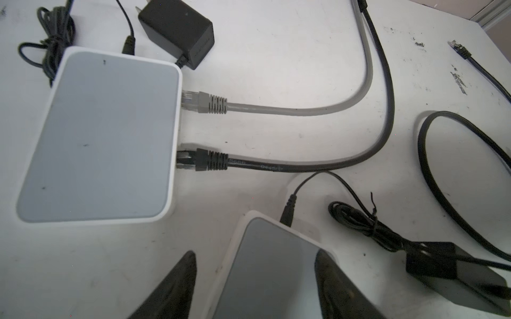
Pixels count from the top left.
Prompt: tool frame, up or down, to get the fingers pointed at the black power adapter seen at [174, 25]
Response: It's up.

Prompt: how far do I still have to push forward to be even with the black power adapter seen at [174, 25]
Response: Around 114 mm forward.

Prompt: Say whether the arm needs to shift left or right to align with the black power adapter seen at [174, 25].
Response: Confirmed: left.

